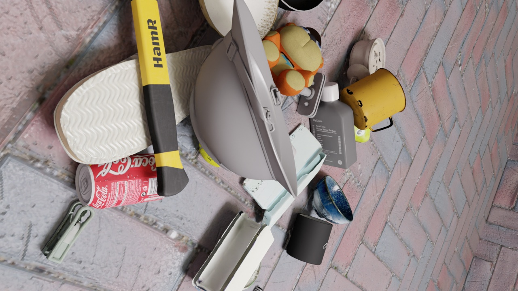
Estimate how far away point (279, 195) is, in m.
0.695
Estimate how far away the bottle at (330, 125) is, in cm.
77.0
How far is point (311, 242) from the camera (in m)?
0.771
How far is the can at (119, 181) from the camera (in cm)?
47.3
